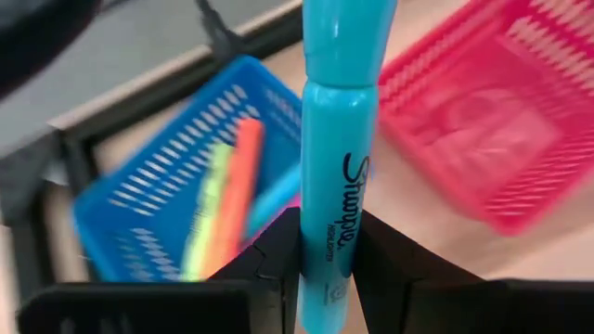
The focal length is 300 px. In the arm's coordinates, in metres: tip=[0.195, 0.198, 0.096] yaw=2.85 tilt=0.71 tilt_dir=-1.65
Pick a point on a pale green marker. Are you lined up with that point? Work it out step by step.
Pale green marker: pixel (209, 199)
Going straight down, the gripper lands at: (326, 222)
Offset right in the picture ≈ -0.085 m
Offset up in the picture ≈ 0.031 m
Picture right, in the arm's axes = (cos(yaw), sin(yaw)) = (cos(2.85), sin(2.85)) = (-0.958, 0.287)
Picture up, in the arm's axes = (-sin(yaw), cos(yaw)) = (-0.287, -0.958)
Move = offset right · picture right + offset up · picture up = -0.085 · (-0.958, 0.287) + 0.031 · (-0.287, -0.958) = (0.073, -0.054) m
Goal = tip + move = (0.195, 0.198) + (0.073, -0.054) = (0.268, 0.144) m
Length of the move = √(0.073² + (-0.054)²) = 0.091 m
Lined up (within 0.02 m)? 0.091 ≥ 0.02, so no
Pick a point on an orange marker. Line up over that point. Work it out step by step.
Orange marker: pixel (229, 224)
Going straight down, the gripper lands at: (326, 222)
Offset right in the picture ≈ -0.067 m
Offset up in the picture ≈ 0.012 m
Picture right, in the arm's axes = (cos(yaw), sin(yaw)) = (cos(2.85), sin(2.85)) = (-0.958, 0.287)
Picture up, in the arm's axes = (-sin(yaw), cos(yaw)) = (-0.287, -0.958)
Move = offset right · picture right + offset up · picture up = -0.067 · (-0.958, 0.287) + 0.012 · (-0.287, -0.958) = (0.061, -0.031) m
Goal = tip + move = (0.195, 0.198) + (0.061, -0.031) = (0.256, 0.167) m
Length of the move = √(0.061² + (-0.031)²) = 0.068 m
Already lined up (within 0.02 m)? 0.068 ≥ 0.02, so no
